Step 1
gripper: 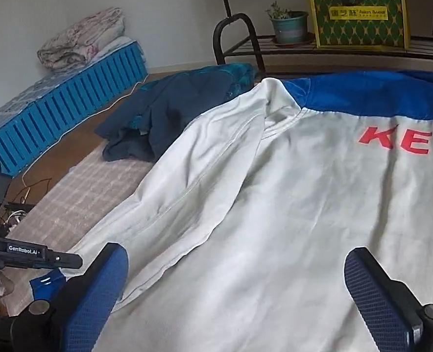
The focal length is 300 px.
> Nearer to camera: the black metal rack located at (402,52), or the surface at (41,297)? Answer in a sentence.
The closer one is the surface at (41,297).
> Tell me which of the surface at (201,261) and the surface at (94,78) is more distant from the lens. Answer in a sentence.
The surface at (94,78) is further.
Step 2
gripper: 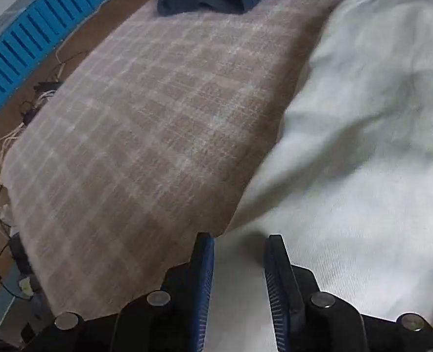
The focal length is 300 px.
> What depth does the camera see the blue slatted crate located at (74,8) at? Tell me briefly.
51.8 inches from the camera.
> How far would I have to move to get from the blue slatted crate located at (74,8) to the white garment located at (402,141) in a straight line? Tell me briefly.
67.2 inches
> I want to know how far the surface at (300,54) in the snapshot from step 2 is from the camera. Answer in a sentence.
The depth is 8.8 inches.
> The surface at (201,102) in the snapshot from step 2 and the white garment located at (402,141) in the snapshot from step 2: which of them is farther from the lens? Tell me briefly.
the surface at (201,102) in the snapshot from step 2
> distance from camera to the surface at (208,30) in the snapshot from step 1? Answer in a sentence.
The depth is 66.8 inches.
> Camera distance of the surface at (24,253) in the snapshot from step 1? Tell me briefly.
Around 10.0 inches.
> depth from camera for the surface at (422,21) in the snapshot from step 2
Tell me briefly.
6.5 inches from the camera.
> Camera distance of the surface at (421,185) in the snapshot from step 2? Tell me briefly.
Close to 4.9 inches.
